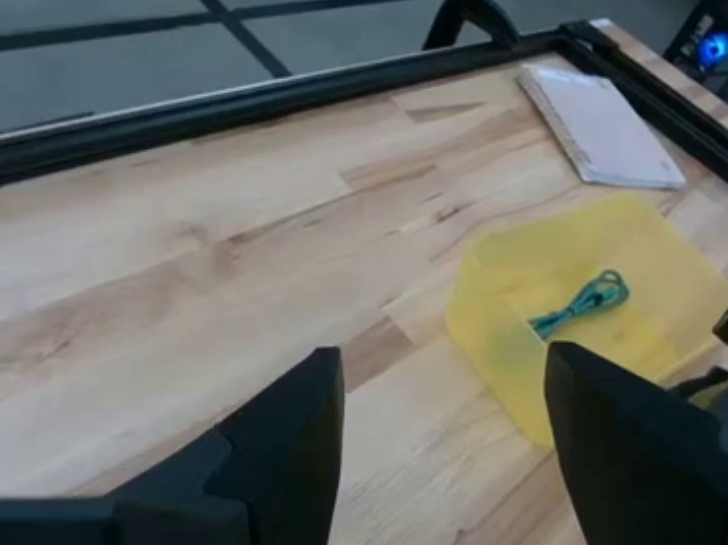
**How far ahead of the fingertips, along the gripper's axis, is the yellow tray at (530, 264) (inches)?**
~14.1 inches

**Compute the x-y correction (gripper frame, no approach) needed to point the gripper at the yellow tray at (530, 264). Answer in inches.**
Right by 3.8 inches, down by 4.4 inches

